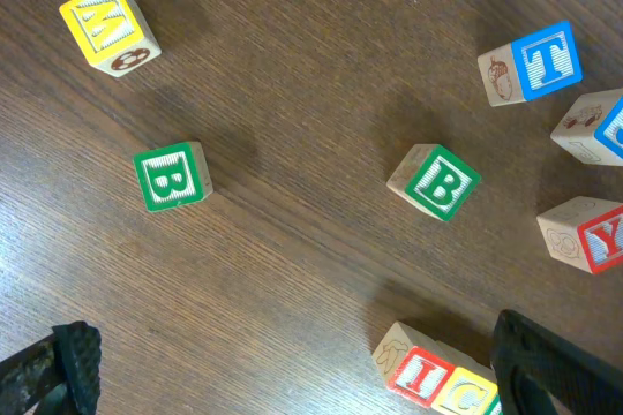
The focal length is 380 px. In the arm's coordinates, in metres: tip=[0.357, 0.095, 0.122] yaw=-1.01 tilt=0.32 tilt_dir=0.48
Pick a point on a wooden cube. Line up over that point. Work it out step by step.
Wooden cube: at (587, 226)
Spot straight below the gripper: (276, 234)
Gap right in the picture ≈ 0.168 m
Gap up in the picture ≈ 0.012 m
Picture right, in the arm's axes = (cos(yaw), sin(yaw)) = (cos(-1.01), sin(-1.01)) = (0.532, -0.847)
Picture up, in the arm's axes = (-sin(yaw), cos(yaw)) = (0.847, 0.532)
Move = gap right × picture right + gap up × picture up = 0.168 × (0.532, -0.847) + 0.012 × (0.847, 0.532) = (0.100, -0.136) m
New position = tip + move = (0.357, 0.095) + (0.100, -0.136) = (0.457, -0.041) m
Length of the move = √(0.100² + (-0.136)²) = 0.169 m
Already lined up (within 0.02 m)? 0.169 ≥ 0.02, so no
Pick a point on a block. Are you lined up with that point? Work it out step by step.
Block: at (602, 131)
Spot straight below the gripper: (276, 234)
Gap right in the picture ≈ 0.167 m
Gap up in the picture ≈ 0.061 m
Picture right, in the arm's axes = (cos(yaw), sin(yaw)) = (cos(-1.01), sin(-1.01)) = (0.532, -0.847)
Picture up, in the arm's axes = (-sin(yaw), cos(yaw)) = (0.847, 0.532)
Move = gap right × picture right + gap up × picture up = 0.167 × (0.532, -0.847) + 0.061 × (0.847, 0.532) = (0.141, -0.109) m
New position = tip + move = (0.357, 0.095) + (0.141, -0.109) = (0.498, -0.014) m
Length of the move = √(0.141² + (-0.109)²) = 0.178 m
Lined up (within 0.02 m)? 0.178 ≥ 0.02, so no
